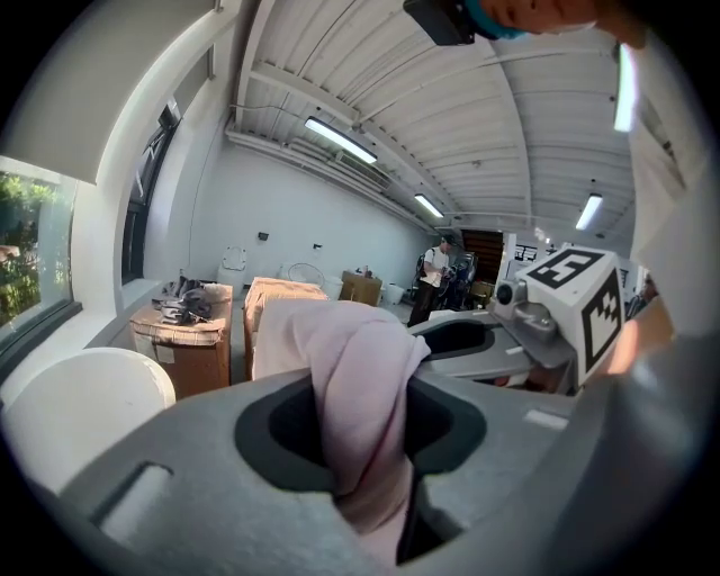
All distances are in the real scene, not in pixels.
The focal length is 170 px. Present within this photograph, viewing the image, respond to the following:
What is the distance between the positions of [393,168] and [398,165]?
152mm

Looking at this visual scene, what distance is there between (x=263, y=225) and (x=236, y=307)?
1.616 meters

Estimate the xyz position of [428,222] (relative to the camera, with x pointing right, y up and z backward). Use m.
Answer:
(2.269, 2.038, -5.268)

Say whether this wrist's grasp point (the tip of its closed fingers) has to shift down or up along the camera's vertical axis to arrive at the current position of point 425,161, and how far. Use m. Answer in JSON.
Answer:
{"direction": "up", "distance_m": 2.196}

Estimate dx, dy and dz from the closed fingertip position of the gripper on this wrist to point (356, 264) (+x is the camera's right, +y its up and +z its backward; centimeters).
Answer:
(-10.8, 52.8, -425.3)

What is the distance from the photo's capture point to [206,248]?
2.310 meters

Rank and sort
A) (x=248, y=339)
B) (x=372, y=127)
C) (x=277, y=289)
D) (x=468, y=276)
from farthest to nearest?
(x=468, y=276), (x=372, y=127), (x=277, y=289), (x=248, y=339)

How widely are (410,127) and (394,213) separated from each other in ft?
9.668

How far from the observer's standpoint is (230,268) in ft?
7.822

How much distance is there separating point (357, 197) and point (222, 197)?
9.454ft

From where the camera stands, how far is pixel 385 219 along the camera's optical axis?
459.3cm

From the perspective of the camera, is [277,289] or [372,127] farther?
[372,127]

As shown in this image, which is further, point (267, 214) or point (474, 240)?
point (474, 240)

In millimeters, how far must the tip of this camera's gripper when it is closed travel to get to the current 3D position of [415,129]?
2893

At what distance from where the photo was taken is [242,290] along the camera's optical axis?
2773 mm

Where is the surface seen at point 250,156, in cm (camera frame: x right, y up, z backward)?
(-198.3, 229.1, -233.5)

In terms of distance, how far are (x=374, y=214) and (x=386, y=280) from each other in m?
2.012

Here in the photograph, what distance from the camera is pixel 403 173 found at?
122.74 inches

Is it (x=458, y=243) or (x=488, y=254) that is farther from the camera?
(x=458, y=243)

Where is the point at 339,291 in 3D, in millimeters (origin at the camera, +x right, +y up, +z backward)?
(-425, -178, -3458)

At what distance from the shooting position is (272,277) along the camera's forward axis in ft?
10.465

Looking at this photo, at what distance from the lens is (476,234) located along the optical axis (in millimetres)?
4907

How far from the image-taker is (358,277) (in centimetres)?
384.8

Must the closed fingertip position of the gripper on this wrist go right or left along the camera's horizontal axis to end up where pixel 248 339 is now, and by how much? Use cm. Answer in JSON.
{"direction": "left", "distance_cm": 67.5}

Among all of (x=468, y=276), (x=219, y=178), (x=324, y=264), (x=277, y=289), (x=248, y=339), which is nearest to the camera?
(x=248, y=339)

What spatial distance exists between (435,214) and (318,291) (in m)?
3.960

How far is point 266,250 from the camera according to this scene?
9.807 feet
